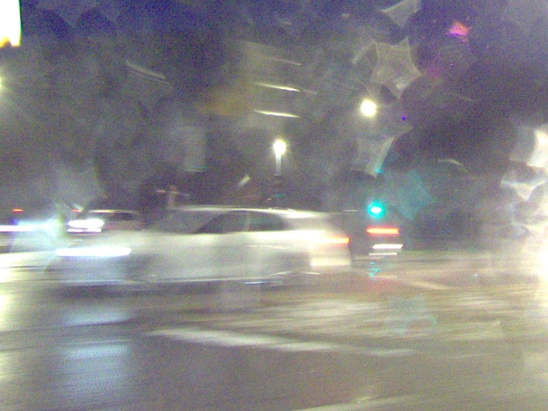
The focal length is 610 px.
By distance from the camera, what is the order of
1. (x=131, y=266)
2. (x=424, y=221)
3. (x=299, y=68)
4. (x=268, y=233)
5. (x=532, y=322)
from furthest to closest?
(x=424, y=221) → (x=268, y=233) → (x=131, y=266) → (x=299, y=68) → (x=532, y=322)

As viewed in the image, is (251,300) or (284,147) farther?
(251,300)

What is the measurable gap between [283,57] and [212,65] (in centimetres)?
108

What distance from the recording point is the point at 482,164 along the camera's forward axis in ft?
72.7

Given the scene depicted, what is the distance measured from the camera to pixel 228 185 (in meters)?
8.10

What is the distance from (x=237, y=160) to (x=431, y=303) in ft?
10.5

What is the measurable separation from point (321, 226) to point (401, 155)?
3079 cm

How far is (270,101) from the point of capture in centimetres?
757

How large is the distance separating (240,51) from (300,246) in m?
4.21

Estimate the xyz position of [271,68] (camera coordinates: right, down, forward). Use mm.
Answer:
(-29, -1613, 7564)

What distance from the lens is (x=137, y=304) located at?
9.90 meters

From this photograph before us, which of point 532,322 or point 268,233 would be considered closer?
point 532,322

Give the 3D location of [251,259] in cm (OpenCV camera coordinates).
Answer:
(-37, 89, 1067)

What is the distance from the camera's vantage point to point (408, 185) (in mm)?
39089

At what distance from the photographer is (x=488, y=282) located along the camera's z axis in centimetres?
1044

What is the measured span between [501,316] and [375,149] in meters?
34.4

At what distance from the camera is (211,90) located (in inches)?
329

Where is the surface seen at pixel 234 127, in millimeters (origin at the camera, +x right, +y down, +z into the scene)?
(-504, -965, 8006)

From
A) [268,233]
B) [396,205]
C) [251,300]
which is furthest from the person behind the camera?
[396,205]

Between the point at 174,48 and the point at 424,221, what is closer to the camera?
the point at 174,48

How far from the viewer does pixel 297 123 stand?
7.64m

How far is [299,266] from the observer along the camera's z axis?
36.2 feet

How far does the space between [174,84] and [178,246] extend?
9.55 ft
